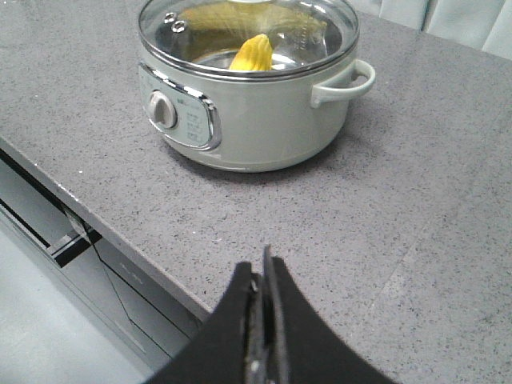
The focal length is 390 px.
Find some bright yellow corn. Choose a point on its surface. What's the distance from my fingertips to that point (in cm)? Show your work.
Where the fingertips would meet: at (263, 290), depth ≈ 11.7 cm
Bright yellow corn: at (252, 54), depth ≈ 48.0 cm
Ahead = object depth - fingertip depth = 48.0 - 11.7 = 36.3 cm
Right of the fingertips ≈ -0.4 cm
Down from the fingertips ≈ -18.8 cm
Straight-line distance = √(ahead² + right² + down²) = √(36.3² + (-0.4)² + (-18.8)²) = 40.9 cm
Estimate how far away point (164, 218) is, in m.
0.413
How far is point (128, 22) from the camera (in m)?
0.721
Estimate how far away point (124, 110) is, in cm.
54.1
